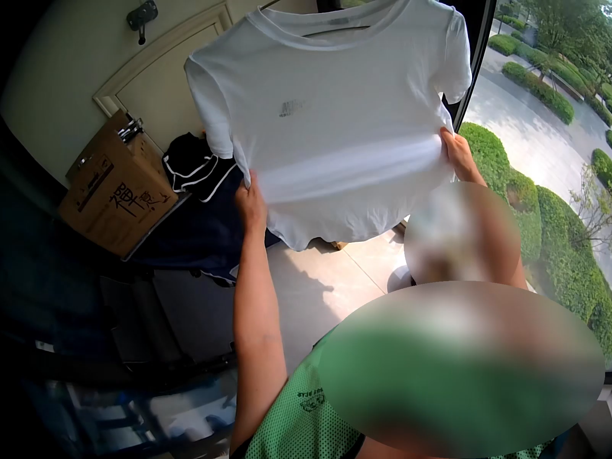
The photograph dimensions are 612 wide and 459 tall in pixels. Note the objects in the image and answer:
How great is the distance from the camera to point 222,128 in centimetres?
32.5

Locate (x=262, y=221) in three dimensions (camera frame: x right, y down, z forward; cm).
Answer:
(-8.1, -1.4, 43.2)

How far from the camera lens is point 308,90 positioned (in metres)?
0.304

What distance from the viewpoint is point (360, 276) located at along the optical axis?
1.349m

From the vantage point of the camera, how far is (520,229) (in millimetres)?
3165

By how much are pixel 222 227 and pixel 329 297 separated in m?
0.703

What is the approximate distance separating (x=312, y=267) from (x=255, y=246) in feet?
3.397

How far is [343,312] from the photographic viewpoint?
1.261 m

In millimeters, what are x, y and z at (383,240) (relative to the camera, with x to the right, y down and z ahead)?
(482, 70, 1415)

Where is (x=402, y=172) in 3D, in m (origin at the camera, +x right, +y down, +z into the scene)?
(0.198, -0.119, 0.450)

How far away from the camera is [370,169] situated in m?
0.440

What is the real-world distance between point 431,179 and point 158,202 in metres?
0.889

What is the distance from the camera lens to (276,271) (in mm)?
1371

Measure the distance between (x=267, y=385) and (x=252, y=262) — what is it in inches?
7.91

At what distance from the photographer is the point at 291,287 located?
1.320 metres

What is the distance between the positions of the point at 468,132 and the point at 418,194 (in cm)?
419.7

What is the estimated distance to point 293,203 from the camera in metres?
0.488
